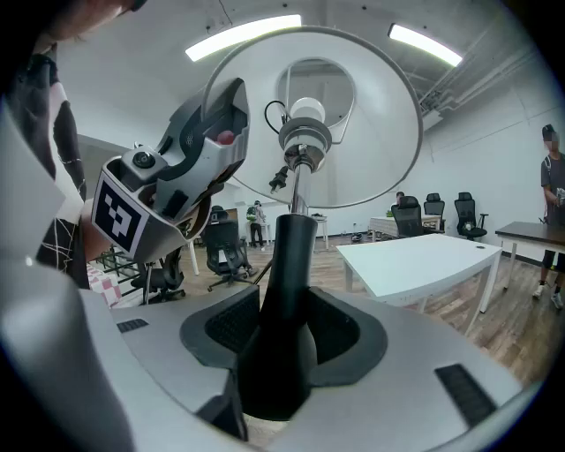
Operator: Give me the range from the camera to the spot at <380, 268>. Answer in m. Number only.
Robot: 0.48
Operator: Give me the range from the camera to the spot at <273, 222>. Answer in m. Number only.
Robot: 4.83
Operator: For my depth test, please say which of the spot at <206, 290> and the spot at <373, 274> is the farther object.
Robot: spot at <206, 290>
